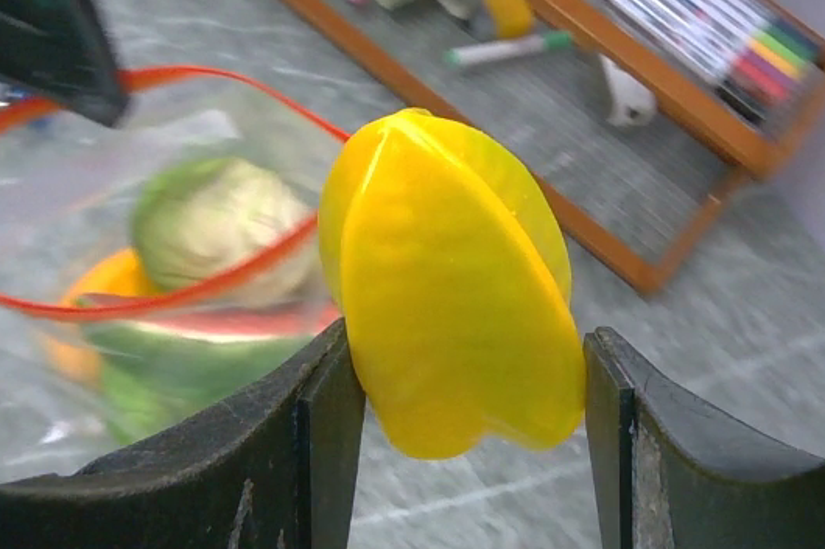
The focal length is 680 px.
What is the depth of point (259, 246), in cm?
35.1
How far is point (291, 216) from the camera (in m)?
0.367
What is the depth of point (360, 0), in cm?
59.2
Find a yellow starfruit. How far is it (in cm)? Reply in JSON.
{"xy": [441, 235], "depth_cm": 12.3}
